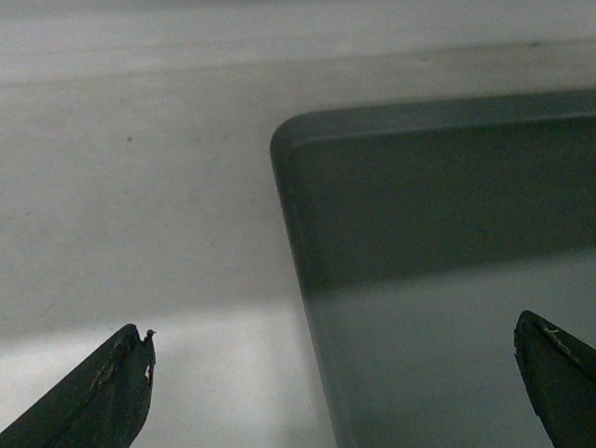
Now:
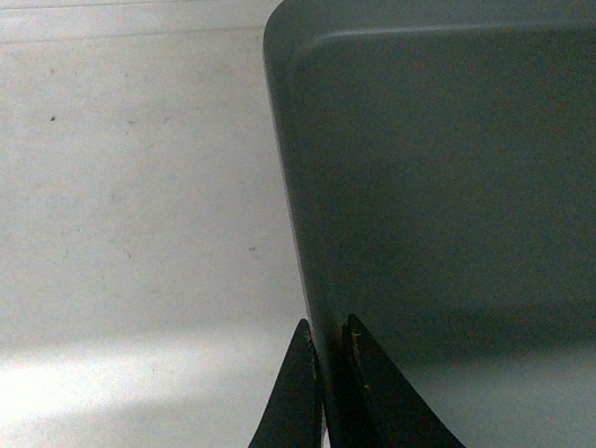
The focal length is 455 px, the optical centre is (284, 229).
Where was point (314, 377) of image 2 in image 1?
on the gripper
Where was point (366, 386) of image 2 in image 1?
on the gripper
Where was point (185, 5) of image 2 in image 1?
[233, 46]
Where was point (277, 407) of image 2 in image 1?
on the gripper
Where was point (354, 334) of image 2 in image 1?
on the gripper
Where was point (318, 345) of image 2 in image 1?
on the gripper
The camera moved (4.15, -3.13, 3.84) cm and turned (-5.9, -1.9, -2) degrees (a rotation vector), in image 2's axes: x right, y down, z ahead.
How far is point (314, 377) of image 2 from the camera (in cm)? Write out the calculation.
In image 1: it moves with the camera, so can't triangulate
Depth by eye ≈ 7.8 cm
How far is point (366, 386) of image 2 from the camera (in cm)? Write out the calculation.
In image 1: it moves with the camera, so can't triangulate
Depth by eye ≈ 7.6 cm
